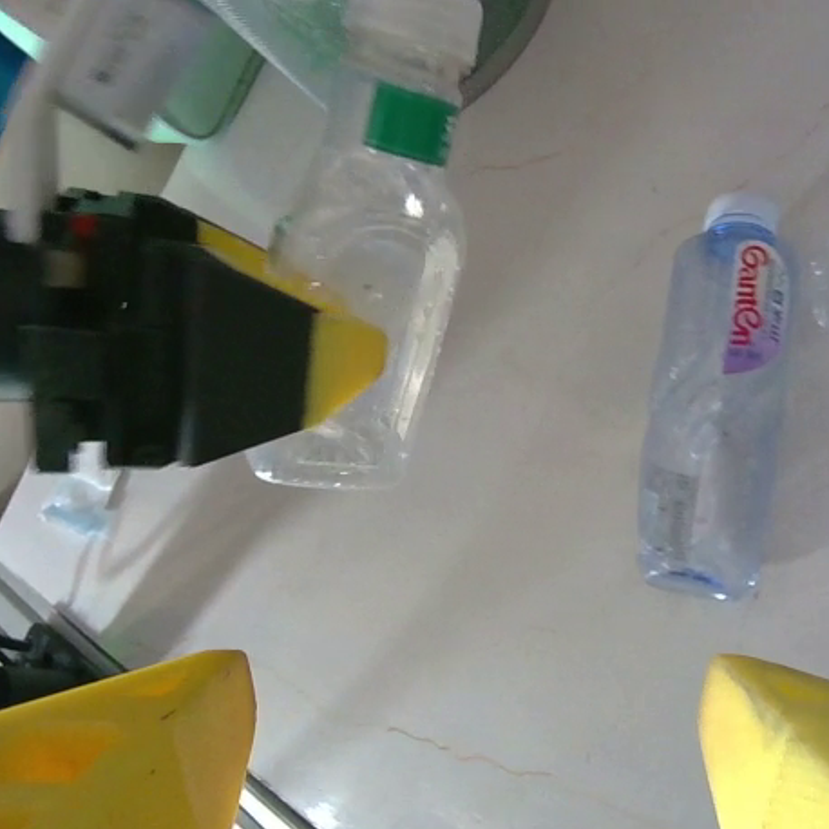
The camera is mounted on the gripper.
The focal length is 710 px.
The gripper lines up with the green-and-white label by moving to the left.
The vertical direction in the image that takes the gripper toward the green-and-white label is up.
